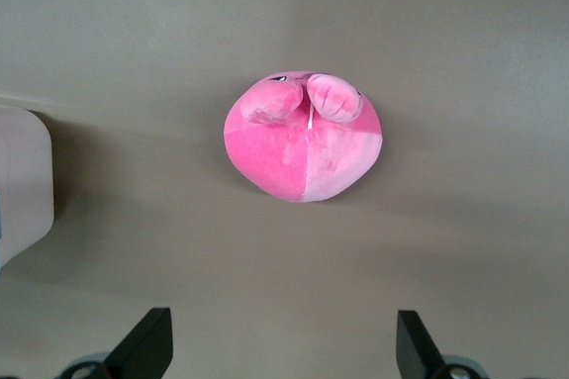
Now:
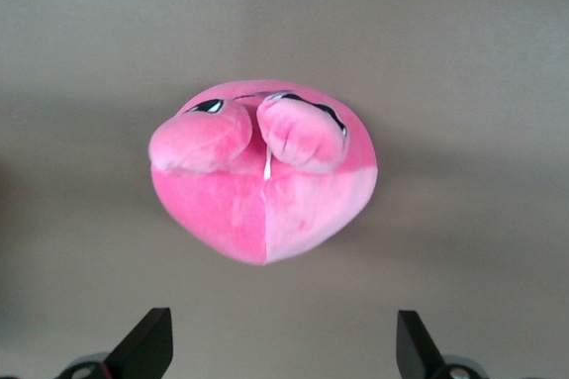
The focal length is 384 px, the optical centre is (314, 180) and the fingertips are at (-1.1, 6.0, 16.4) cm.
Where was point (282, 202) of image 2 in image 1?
[318, 145]
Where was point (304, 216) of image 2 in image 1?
[331, 158]
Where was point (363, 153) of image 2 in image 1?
[372, 123]
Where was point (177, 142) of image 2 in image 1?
[263, 95]
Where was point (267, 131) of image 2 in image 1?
[313, 93]
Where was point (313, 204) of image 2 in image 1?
[338, 151]
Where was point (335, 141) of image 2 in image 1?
[355, 98]
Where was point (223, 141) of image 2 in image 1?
[289, 96]
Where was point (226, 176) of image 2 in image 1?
[283, 127]
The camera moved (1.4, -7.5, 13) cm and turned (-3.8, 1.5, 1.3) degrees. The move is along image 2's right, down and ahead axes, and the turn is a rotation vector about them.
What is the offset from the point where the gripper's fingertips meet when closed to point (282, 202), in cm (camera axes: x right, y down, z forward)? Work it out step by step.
Match in image 1: (318, 145)
Lens distortion: small
With the camera's turn undone = (318, 145) rotated by (3.8, -1.5, -1.3) degrees = (307, 119)
Disparity in y = 119 - 202 = -83 px
Pixels from centre = 119 - 180 = -61 px
Depth = (focal length * move down - pixels from centre * move ahead) / disparity = (384 * (-7.5) - (-61) * 13) / (-83) = (-2880 - (-793)) / (-83) = -2087 / (-83) = 25.1 cm
Right of the camera = (x - centre x) * depth / focal length = (282 - 314) * 25.1 / 384 = -2.1 cm
Down from the camera = (y - centre y) * depth / focal length = (202 - 180) * 25.1 / 384 = 1.4 cm
Offset = (right, down, depth) - fingertips = (-2.1, 1.4, 25.1) - (-1.1, 6.0, 16.4) = (-1.0, -4.6, 8.7) cm
Between the fingers? no
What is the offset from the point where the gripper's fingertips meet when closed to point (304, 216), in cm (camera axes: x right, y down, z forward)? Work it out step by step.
Match in image 1: (331, 158)
Lens distortion: small
With the camera's turn undone = (331, 158) rotated by (3.8, -1.5, -1.3) degrees = (320, 132)
Disparity in y = 132 - 216 = -84 px
Pixels from centre = 132 - 180 = -48 px
Depth = (focal length * move down - pixels from centre * move ahead) / disparity = (384 * (-7.5) - (-48) * 13) / (-84) = (-2880 - (-624)) / (-84) = -2256 / (-84) = 26.9 cm
Right of the camera = (x - centre x) * depth / focal length = (304 - 314) * 26.9 / 384 = -0.7 cm
Down from the camera = (y - centre y) * depth / focal length = (216 - 180) * 26.9 / 384 = 2.5 cm
Offset = (right, down, depth) - fingertips = (-0.7, 2.5, 26.9) - (-1.1, 6.0, 16.4) = (0.4, -3.5, 10.5) cm
Between the fingers? no
